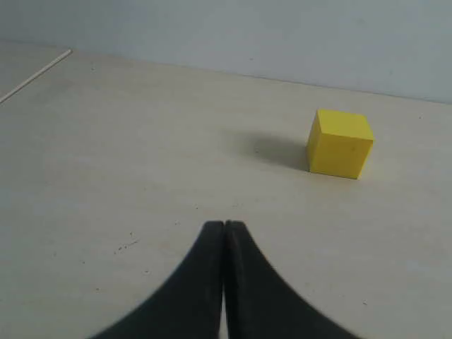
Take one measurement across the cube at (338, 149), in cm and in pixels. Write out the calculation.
Actual size ~ 8.2 cm
Endpoints: (334, 175), (345, 112)
Size in pixels = sqrt((345 - 334)**2 + (175 - 112)**2) = 64 px
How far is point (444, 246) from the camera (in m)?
0.350
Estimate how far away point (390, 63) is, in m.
0.605
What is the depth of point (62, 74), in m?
0.604
